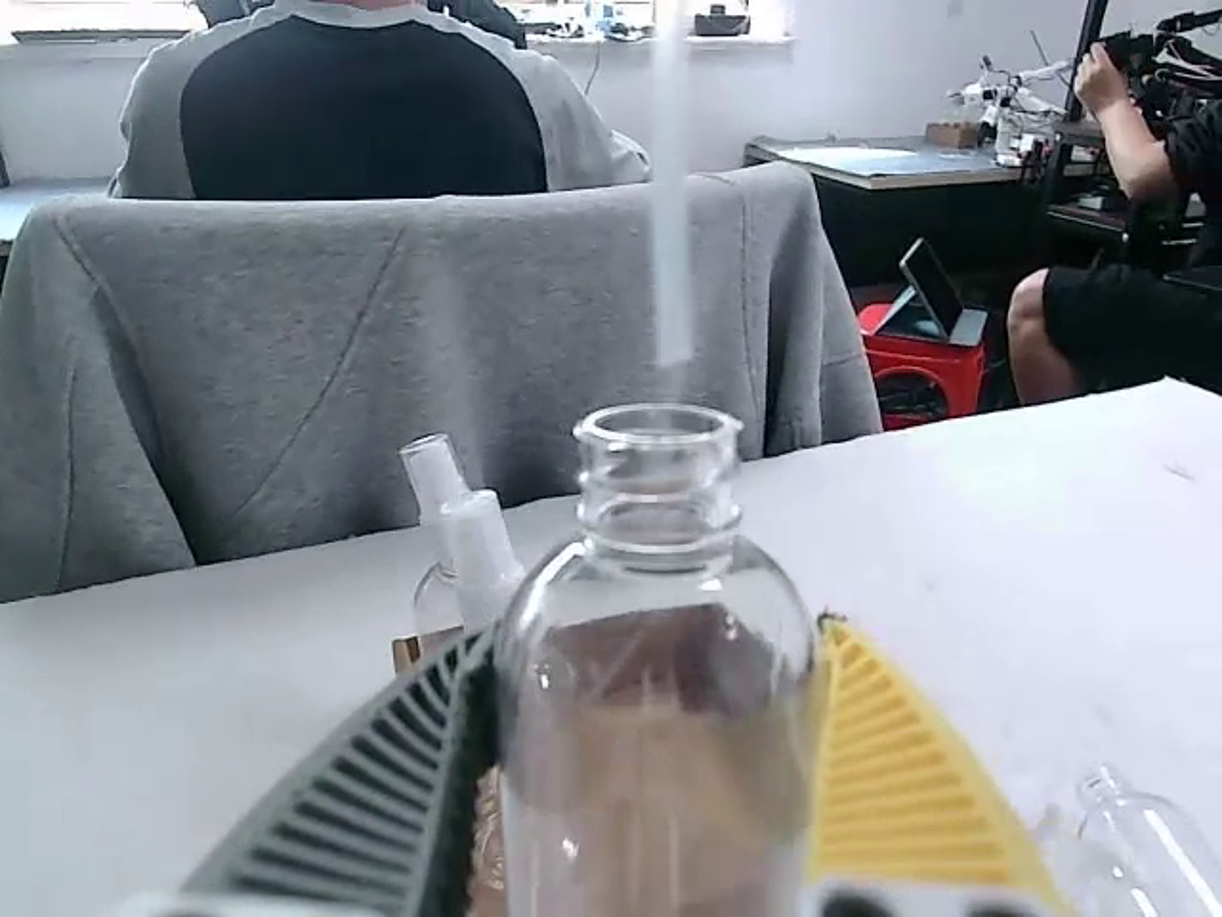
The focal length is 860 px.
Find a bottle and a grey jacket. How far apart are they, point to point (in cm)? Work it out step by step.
Bottle: pixel (1165, 874), depth ≈ 29.2 cm
Grey jacket: pixel (222, 367), depth ≈ 49.4 cm
Gap in the image plane ≈ 45.5 cm
Depth gap = 49.4 − 29.2 = 20.2 cm
Straight-line distance = √(gap in the image plane² + depth gap²) = √(45.5² + 20.2²) = 49.8 cm
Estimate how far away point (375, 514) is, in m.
0.55
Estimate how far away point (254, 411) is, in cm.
51.1
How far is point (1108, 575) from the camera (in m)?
0.44
